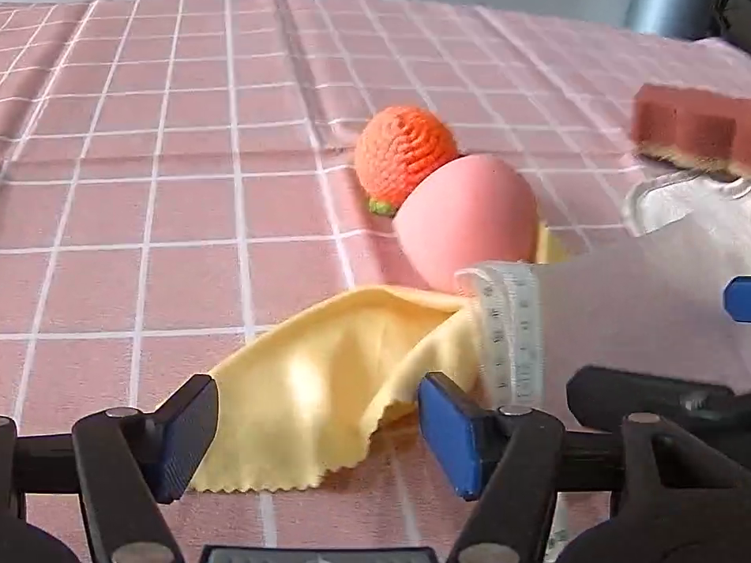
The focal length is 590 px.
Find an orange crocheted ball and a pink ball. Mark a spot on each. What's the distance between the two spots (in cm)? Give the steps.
Orange crocheted ball: pixel (400, 144), depth ~ 22.2 cm
Pink ball: pixel (475, 212), depth ~ 18.8 cm
Offset across the image ~ 3.4 cm
Depth offset = 22.2 - 18.8 = 3.4 cm
Distance = sqrt(offset across the image**2 + depth offset**2) = sqrt(3.4**2 + 3.4**2) = 4.8 cm
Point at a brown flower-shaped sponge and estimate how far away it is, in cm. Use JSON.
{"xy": [703, 130], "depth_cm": 27.5}
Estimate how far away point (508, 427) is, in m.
0.098
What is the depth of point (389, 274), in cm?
22.7
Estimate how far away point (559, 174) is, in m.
0.295
